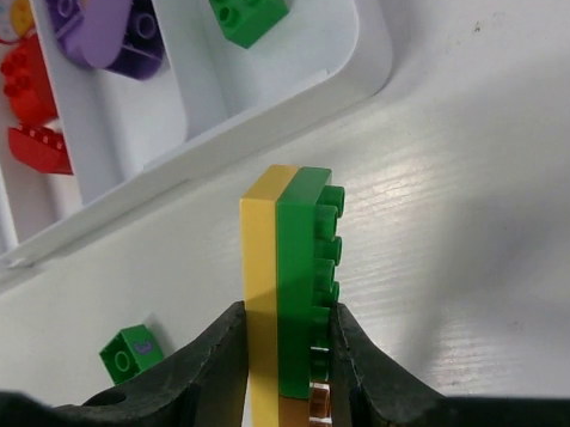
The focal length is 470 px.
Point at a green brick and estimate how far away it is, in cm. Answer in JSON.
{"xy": [311, 206], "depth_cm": 11.9}
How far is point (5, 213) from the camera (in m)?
0.40
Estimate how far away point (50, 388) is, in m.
0.39
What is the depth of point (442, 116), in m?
0.21
